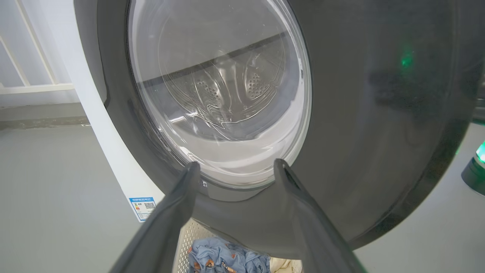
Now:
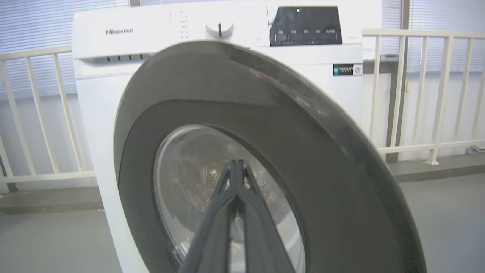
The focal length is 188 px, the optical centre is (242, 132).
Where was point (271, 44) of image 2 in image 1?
out of view
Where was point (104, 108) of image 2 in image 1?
out of view
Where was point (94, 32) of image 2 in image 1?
out of view
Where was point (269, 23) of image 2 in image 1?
out of view
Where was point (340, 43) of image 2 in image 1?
out of view
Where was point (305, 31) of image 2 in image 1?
out of view
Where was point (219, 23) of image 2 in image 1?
out of view
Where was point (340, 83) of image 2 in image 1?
out of view
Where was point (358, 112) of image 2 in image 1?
out of view
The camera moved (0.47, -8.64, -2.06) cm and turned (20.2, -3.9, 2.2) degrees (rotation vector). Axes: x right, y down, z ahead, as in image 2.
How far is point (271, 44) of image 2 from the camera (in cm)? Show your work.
In image 1: out of view, so can't triangulate
Depth by eye: about 38.3 cm
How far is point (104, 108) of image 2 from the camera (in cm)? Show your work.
In image 1: out of view, so can't triangulate
Depth by eye: about 36.8 cm
